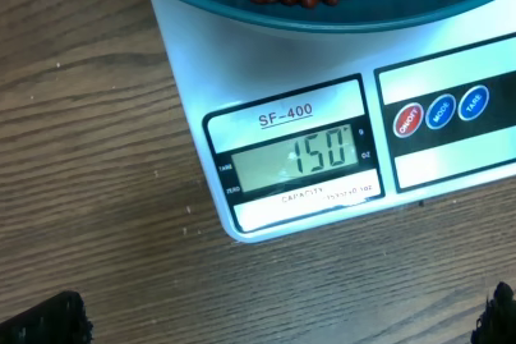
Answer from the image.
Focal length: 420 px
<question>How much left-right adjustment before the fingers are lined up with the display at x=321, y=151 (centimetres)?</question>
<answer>1.3 cm right</answer>
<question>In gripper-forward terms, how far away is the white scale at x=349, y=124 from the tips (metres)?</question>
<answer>0.096 m</answer>
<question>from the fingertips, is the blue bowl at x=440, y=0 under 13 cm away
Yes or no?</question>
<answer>yes</answer>
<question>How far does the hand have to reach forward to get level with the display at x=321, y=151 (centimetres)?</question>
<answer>9.4 cm</answer>
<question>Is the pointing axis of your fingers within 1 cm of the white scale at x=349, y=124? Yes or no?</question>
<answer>no</answer>
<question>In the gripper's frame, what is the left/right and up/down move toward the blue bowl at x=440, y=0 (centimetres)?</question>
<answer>3.6 cm right and 6.5 cm up</answer>
